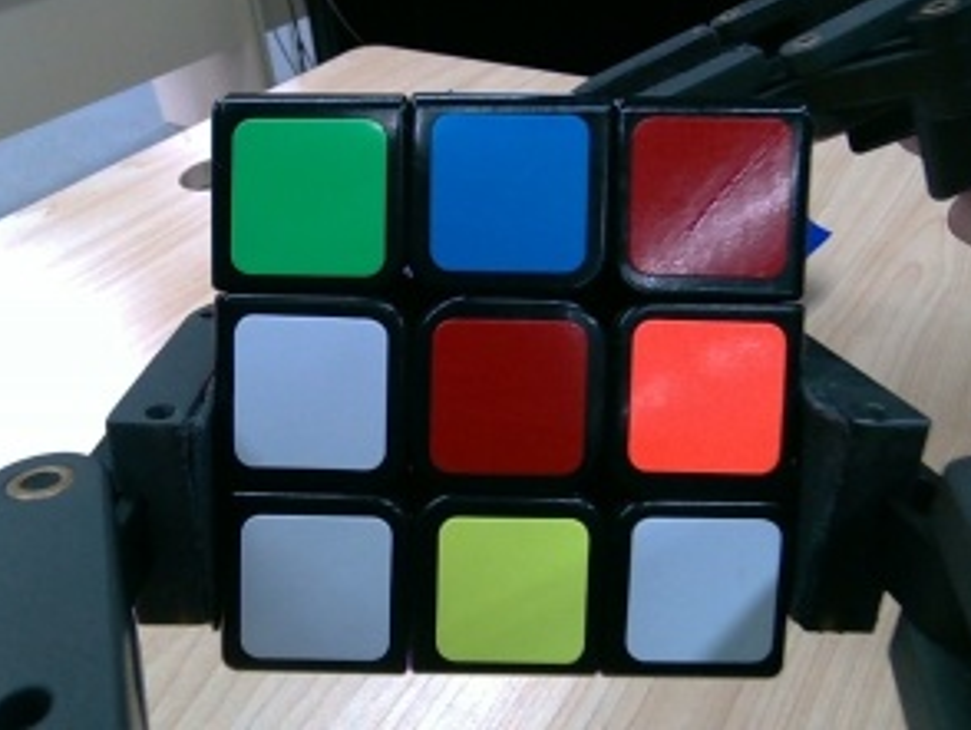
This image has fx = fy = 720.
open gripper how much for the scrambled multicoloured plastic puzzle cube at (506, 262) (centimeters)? 6.1 centimeters
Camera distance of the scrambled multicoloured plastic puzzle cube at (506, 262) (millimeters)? 75 millimeters
